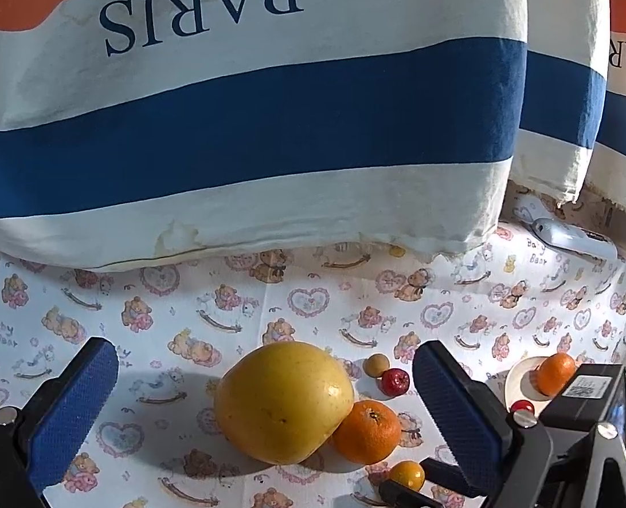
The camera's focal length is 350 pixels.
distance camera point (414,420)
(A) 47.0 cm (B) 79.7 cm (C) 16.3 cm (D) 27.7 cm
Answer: D
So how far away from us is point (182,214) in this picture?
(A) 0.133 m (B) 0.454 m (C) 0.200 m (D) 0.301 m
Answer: C
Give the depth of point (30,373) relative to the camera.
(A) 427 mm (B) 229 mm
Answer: B
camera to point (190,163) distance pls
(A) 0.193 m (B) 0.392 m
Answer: A
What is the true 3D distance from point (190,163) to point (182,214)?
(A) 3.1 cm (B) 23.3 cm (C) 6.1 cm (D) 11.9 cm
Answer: A
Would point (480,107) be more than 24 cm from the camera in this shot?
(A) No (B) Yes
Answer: A
